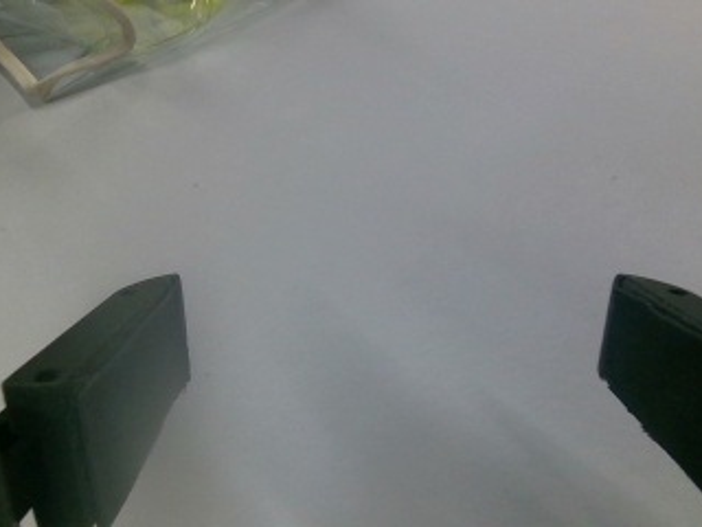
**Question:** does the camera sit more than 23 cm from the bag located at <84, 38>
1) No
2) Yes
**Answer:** 2

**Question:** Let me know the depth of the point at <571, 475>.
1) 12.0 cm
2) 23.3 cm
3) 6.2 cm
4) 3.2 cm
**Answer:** 1

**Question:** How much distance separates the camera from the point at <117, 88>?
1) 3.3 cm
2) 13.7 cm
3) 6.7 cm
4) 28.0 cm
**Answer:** 4

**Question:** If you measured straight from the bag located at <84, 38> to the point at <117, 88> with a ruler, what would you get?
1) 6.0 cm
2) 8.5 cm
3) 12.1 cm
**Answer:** 2

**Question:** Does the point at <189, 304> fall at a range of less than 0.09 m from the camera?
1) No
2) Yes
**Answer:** 1

